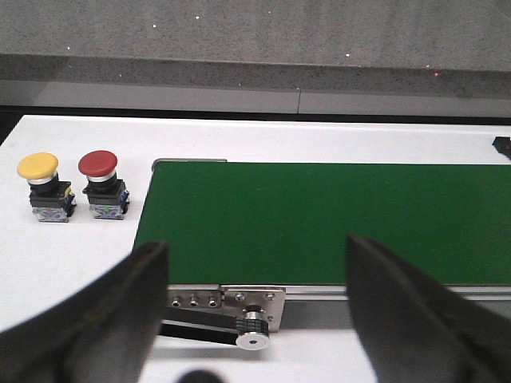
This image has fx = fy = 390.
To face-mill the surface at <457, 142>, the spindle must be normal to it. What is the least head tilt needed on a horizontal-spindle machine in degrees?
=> 90
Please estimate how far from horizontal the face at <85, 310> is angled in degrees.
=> 33
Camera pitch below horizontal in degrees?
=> 45
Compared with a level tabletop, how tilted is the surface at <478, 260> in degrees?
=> 1
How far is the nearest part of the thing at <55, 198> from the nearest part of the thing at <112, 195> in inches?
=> 0.7
